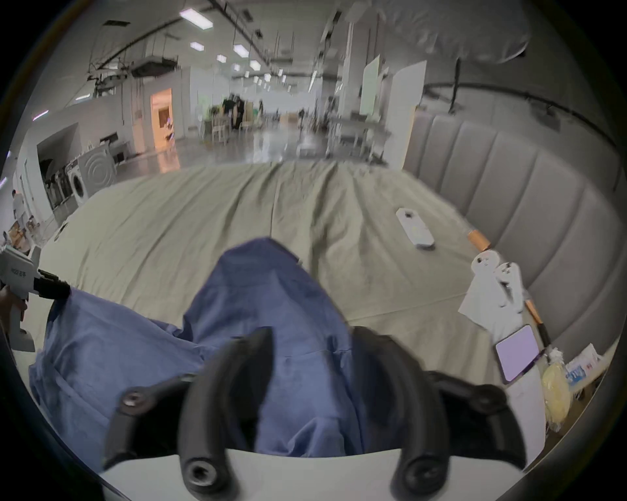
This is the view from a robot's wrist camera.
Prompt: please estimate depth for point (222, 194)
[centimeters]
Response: 47.4

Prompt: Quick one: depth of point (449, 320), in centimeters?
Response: 22.5

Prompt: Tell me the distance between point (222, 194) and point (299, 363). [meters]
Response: 0.478

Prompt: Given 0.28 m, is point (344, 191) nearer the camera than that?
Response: no

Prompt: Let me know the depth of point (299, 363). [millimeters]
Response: 178

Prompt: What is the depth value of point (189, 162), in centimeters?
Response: 263.1

